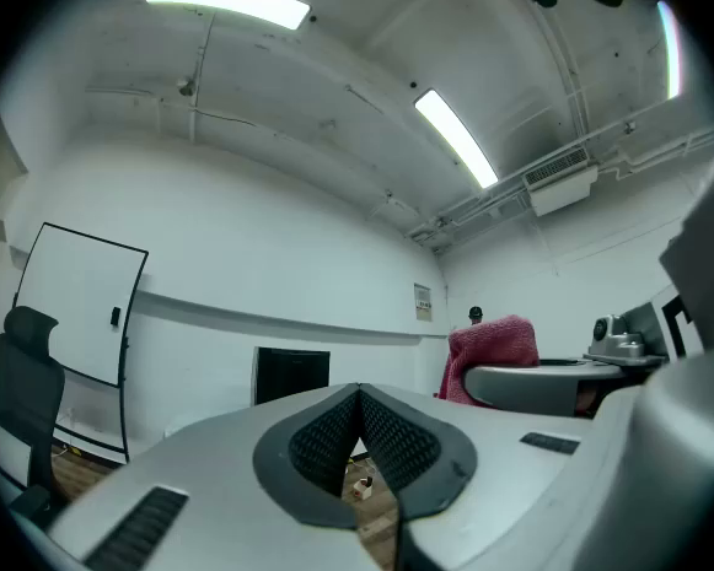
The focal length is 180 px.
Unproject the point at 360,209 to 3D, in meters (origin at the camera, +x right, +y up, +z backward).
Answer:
(0.046, 0.989, -2.303)

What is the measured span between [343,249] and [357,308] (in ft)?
2.101

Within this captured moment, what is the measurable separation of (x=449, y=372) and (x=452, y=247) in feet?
11.090

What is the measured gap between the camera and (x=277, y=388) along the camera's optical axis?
814 mm

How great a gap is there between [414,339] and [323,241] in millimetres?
1716

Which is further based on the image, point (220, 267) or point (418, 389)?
point (418, 389)

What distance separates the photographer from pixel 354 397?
97 millimetres

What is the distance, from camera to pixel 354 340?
1.850 m

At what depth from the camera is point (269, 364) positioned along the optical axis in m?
0.832

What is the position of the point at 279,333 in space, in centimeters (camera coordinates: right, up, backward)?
(-64.9, -40.0, -145.7)

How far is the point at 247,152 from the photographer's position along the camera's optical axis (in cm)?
151.3

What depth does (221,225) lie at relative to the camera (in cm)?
128.5

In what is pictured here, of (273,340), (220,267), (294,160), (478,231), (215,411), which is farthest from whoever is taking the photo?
(478,231)

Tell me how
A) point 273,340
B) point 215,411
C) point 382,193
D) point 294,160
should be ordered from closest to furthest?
point 215,411, point 273,340, point 294,160, point 382,193

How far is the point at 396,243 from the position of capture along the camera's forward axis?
8.289ft

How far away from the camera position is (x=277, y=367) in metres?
0.846

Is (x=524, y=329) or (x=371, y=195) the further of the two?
(x=371, y=195)

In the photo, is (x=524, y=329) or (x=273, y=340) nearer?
(x=524, y=329)

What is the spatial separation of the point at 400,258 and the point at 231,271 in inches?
78.20

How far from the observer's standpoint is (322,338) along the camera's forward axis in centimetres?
166.1

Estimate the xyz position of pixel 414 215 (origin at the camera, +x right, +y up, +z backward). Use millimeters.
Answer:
(767, 940, -2331)

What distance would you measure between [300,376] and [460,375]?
964mm

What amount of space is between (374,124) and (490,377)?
215.4 centimetres
